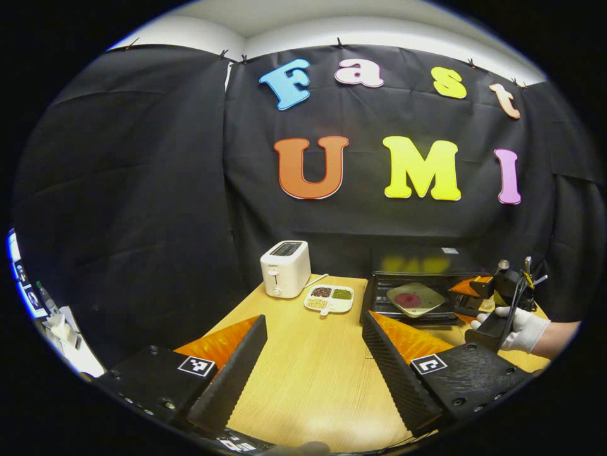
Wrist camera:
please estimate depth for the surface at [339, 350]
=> The surface at [339, 350] lies at roughly 38.5cm from the camera.
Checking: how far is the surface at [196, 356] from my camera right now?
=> From the viewpoint of this photo, the surface at [196, 356] is 7.7cm away.
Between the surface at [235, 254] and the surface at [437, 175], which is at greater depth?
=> Measured from the camera, the farther of the surface at [235, 254] and the surface at [437, 175] is the surface at [235, 254].
